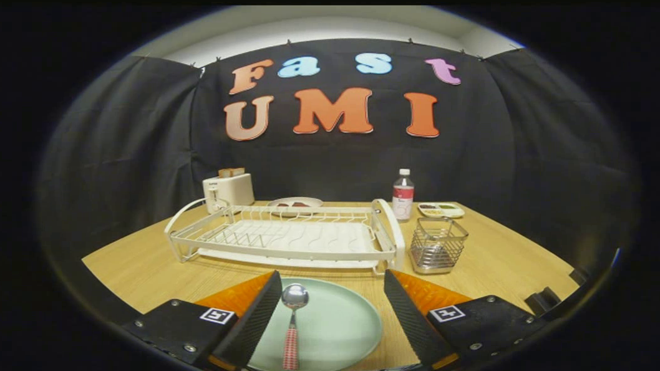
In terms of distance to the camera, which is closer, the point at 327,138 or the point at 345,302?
the point at 345,302

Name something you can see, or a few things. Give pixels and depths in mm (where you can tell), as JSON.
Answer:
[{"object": "spoon", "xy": [292, 327]}, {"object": "pale green plate", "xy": [334, 330], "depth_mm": 169}, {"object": "silver wire basket", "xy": [436, 244]}, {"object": "light wood-grain table", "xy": [501, 262]}, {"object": "white dish rack", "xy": [287, 236], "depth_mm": 457}]

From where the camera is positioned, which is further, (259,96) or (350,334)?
(259,96)

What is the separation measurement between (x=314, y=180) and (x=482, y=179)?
802 mm

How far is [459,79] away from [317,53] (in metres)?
0.719

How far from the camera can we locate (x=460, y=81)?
737mm

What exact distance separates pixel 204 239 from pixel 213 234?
0.125 feet

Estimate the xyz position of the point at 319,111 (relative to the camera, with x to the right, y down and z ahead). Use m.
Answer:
(-0.043, -0.373, 0.846)

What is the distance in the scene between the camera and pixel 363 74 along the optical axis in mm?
799

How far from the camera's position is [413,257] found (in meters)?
0.327

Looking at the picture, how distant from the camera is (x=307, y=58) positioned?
0.817 meters

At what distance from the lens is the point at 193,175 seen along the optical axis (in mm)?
934

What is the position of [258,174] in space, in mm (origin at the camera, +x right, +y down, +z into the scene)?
(-332, -65, 915)

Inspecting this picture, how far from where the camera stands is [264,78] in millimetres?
853

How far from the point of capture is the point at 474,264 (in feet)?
0.974

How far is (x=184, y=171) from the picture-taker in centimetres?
91.7

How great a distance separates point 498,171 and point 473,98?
43.1cm

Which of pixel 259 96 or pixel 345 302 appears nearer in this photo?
pixel 345 302
